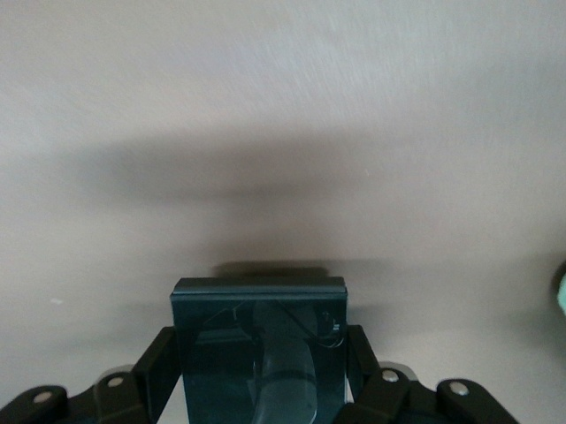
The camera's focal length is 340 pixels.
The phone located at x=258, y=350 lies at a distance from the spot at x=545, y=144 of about 15 cm.
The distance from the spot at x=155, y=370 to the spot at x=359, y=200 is 11 cm.
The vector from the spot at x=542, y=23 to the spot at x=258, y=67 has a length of 11 cm.
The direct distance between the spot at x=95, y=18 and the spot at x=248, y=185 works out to 9 cm.
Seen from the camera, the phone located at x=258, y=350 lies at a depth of 14 cm.
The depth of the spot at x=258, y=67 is 14 cm.
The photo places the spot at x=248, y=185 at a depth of 15 cm.
